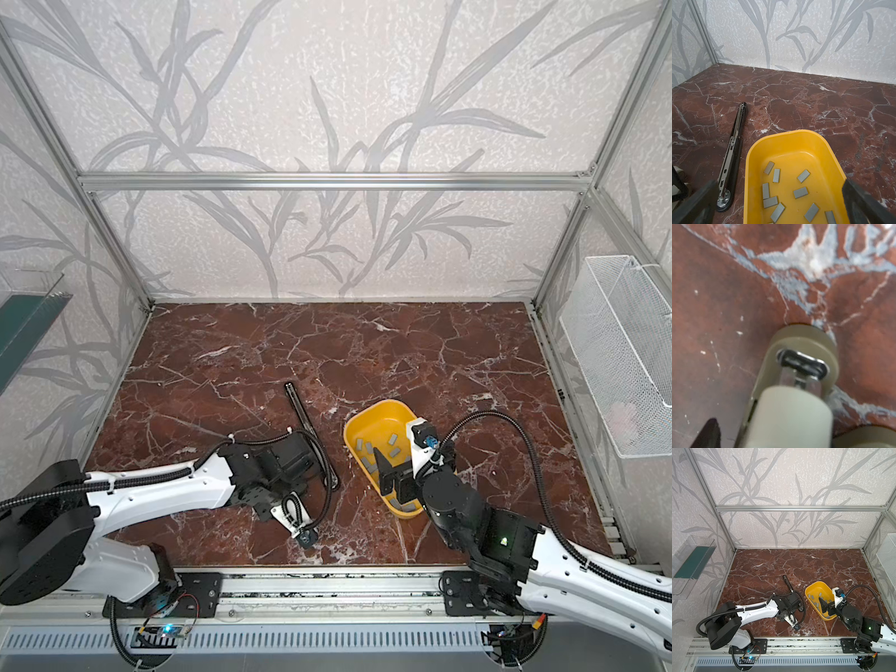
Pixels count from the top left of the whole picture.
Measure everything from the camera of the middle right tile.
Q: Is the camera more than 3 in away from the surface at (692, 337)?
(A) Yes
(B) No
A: (A)
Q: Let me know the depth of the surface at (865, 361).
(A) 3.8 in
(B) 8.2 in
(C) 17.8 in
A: (A)
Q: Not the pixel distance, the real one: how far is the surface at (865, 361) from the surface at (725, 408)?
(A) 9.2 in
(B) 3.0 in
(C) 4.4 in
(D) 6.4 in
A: (B)
